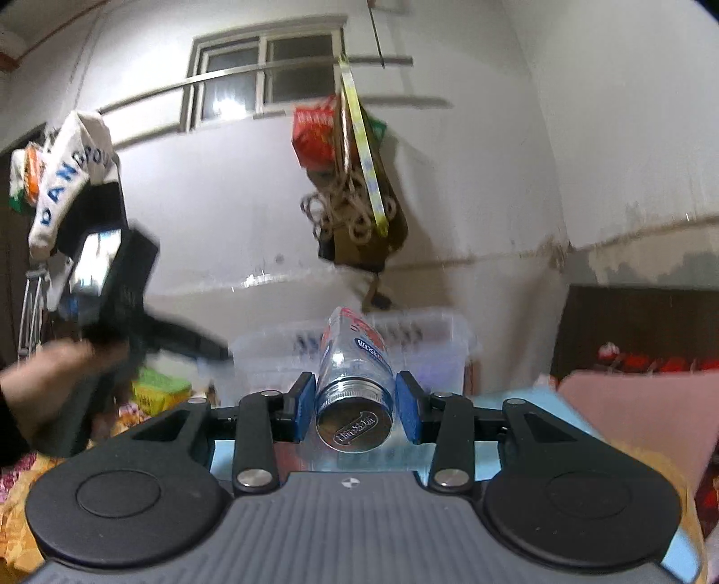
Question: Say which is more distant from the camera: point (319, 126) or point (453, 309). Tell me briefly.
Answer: Point (453, 309) is deeper.

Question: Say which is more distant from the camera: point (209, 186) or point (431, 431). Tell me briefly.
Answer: Point (209, 186) is deeper.

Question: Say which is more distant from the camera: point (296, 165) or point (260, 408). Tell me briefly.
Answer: Point (296, 165) is deeper.

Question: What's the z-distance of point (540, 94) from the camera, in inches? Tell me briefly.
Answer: Somewhere near 44.9 inches.

